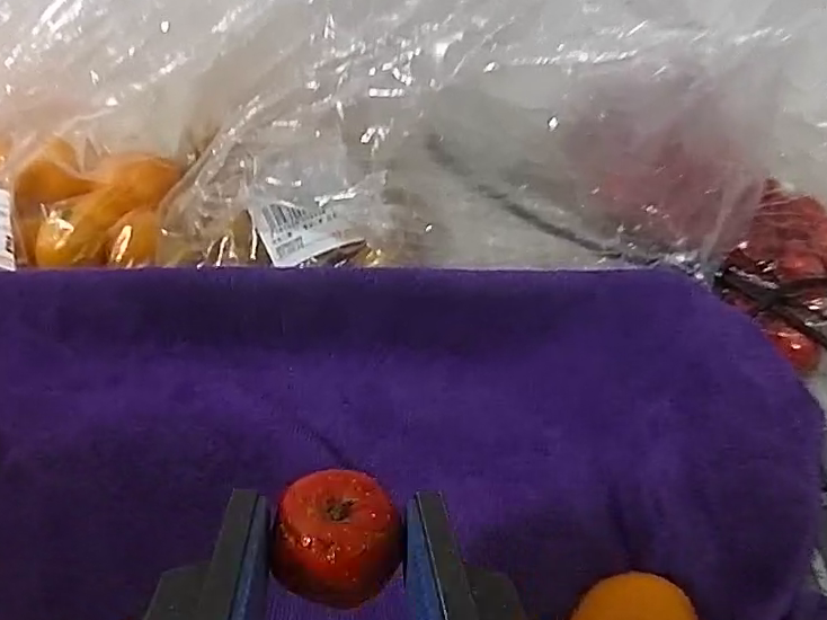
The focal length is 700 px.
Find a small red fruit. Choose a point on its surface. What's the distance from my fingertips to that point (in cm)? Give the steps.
Where the fingertips would meet: at (342, 528), depth ≈ 12.9 cm
Small red fruit: at (338, 522), depth ≈ 10.8 cm
Ahead = object depth - fingertip depth = 10.8 - 12.9 = -2.1 cm
Right of the fingertips ≈ -0.1 cm
Down from the fingertips ≈ -0.7 cm
Total distance = sqrt(ahead^2 + right^2 + down^2) = sqrt((-2.1)^2 + (-0.1)^2 + (-0.7)^2) = 2.2 cm
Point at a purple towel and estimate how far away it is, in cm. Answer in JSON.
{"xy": [595, 425], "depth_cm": 20.8}
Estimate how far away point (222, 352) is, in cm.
24.3
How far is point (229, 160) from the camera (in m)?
0.27
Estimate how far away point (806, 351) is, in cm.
21.7
